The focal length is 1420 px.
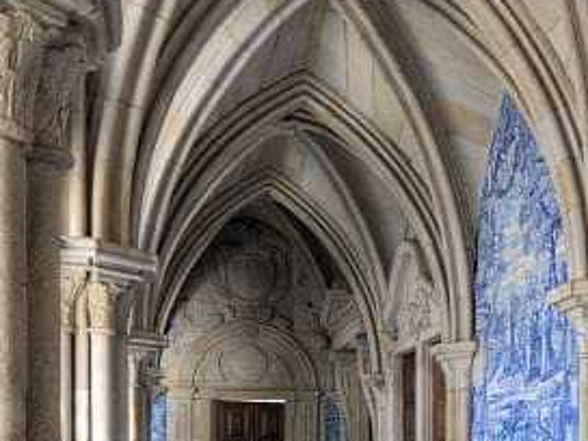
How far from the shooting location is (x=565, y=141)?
32.3ft

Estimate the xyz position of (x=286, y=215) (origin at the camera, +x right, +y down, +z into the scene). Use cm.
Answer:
(-10, -8, 2122)

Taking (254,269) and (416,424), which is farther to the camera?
(254,269)

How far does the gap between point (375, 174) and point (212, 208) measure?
3.44 m

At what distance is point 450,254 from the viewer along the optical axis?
1411 cm

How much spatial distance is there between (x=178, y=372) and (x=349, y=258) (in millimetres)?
4642

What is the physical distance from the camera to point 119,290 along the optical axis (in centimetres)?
1020

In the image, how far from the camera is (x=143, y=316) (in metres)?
14.9

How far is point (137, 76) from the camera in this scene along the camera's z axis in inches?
376

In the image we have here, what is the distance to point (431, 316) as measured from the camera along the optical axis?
51.1ft

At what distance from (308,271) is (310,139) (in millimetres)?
6056

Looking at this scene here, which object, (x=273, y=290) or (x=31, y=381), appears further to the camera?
(x=273, y=290)

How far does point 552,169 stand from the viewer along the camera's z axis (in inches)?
391

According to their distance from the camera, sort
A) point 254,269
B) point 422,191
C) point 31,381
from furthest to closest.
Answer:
point 254,269, point 422,191, point 31,381

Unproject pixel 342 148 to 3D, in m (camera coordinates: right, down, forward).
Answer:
(0.56, -0.83, 16.38)

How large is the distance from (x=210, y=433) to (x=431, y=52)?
34.4 ft

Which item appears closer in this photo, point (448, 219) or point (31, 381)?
point (31, 381)

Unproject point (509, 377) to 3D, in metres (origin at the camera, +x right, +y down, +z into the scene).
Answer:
(1.93, 1.42, 12.70)

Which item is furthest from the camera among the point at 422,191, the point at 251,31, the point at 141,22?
the point at 422,191

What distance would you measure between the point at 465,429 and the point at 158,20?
645cm

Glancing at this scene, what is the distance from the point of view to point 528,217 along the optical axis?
1198 centimetres

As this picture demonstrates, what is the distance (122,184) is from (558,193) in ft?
9.87

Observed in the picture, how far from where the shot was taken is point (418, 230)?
1461 centimetres
